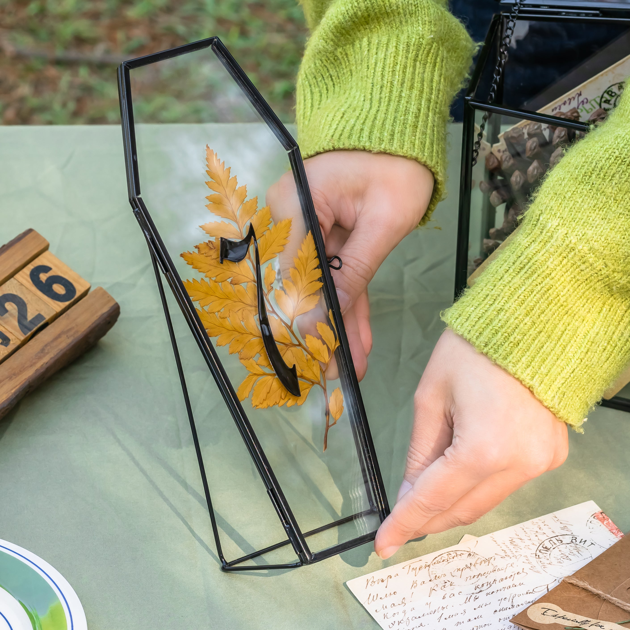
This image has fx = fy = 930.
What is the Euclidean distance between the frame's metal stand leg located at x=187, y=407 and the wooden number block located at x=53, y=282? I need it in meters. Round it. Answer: 0.13
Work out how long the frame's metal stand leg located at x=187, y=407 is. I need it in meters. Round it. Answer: 0.18
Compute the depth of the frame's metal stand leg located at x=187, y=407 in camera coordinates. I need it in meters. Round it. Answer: 0.53
